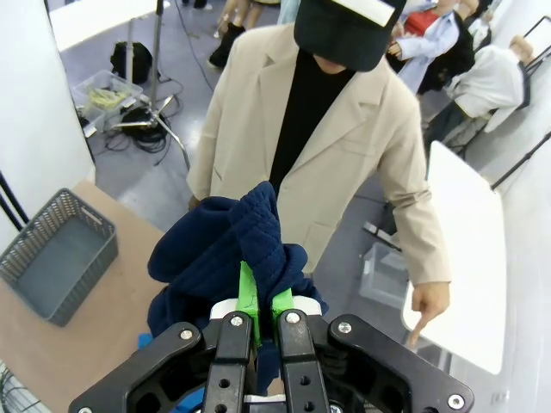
Compute the depth of the spot at (526, 217) in camera coordinates. A rough figure will do. Answer in a sentence. That's 1.8 m.
Can you tell how much farther the camera is from the spot at (171, 76) than from the spot at (442, 318)? A rough figure will do. Answer in a sentence. It's 1.6 m deeper.
Tell me the distance from the viewpoint to the spot at (393, 285). A rough figure will do. Answer in a sentence. The camera is 2.1 m from the spot at (393, 285).
From this vantage point, how far off is the spot at (417, 63)? A rough figure will do. Answer in a sentence. I'd estimate 1.8 m.
Give the depth of the spot at (528, 249) relative to the camera. A rough figure will do. Tell me briefly. Roughly 1.7 m.
How much is the distance from the spot at (393, 285) to the spot at (526, 217)? A rough figure will do. Tell me briefly. Estimated: 1.2 m.
The spot at (455, 360) — depth? A rough figure will do. Tell me briefly. 1.8 m or so.
How much distance lies between the spot at (417, 63) and the spot at (455, 360), point to point? A rough figure will do. Tell me briefly. approx 2.1 m
